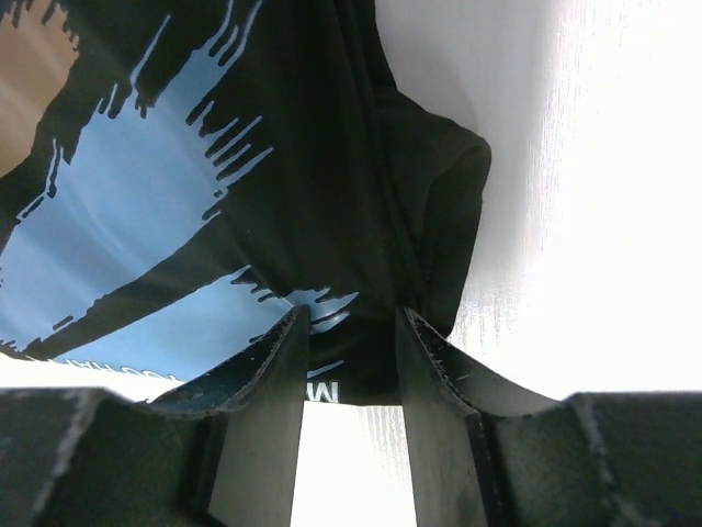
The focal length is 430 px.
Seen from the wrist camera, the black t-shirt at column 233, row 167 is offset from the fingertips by 1.3 in left.
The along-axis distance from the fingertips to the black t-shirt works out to 0.8 in.
